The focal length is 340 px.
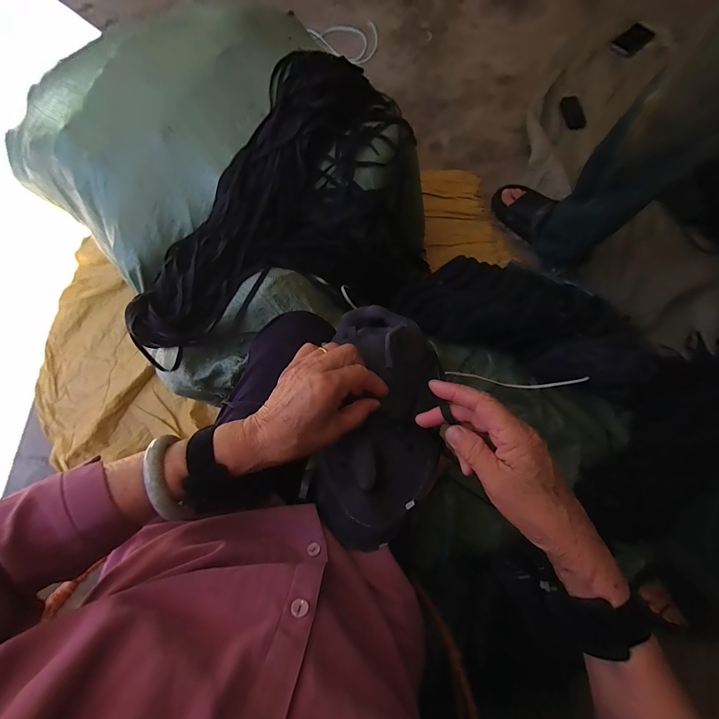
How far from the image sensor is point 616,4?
1.177 metres

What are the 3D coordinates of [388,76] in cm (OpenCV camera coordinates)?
(9.4, -91.9, 110.6)

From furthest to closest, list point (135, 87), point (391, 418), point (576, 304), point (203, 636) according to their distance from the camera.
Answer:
point (576, 304), point (135, 87), point (391, 418), point (203, 636)

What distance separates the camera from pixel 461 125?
41.25 inches

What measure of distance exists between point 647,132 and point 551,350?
422 mm

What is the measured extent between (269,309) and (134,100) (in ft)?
1.433

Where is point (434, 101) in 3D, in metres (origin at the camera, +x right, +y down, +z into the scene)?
(0.242, -0.833, 1.099)

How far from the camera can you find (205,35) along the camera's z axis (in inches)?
24.84

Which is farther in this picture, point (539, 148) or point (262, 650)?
point (539, 148)

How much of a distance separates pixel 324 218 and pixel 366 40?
971 millimetres

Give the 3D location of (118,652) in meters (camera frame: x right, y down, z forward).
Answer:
(-0.138, 0.168, 0.195)

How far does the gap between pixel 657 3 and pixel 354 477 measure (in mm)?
1915

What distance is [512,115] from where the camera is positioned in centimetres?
103.9

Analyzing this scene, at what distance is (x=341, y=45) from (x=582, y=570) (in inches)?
59.51

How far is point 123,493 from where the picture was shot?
267mm

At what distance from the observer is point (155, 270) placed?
0.590 meters

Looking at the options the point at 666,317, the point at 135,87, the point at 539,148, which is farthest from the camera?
the point at 539,148

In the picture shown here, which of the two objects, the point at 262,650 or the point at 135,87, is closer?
the point at 262,650

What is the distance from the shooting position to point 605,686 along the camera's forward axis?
238mm

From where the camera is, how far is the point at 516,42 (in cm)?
115.5

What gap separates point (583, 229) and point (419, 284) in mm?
389

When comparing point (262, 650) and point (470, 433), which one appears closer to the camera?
point (262, 650)

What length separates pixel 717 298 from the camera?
874 mm
